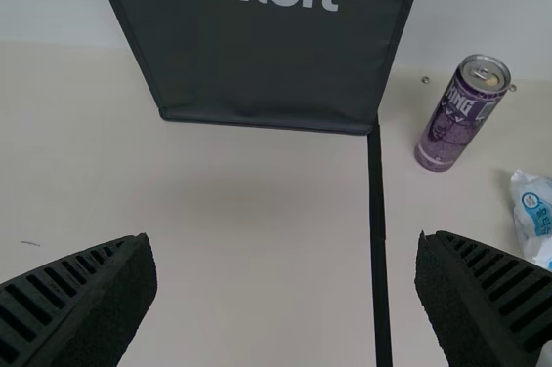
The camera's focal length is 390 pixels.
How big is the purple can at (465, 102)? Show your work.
Physical span ≈ 15.2 cm
Opposite edges: (422, 164), (496, 60)
Span in the image = sqrt((496 - 422)^2 + (164 - 60)^2) = 128 px
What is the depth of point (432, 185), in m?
0.52
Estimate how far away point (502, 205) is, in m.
0.51
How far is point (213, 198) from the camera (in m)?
0.48
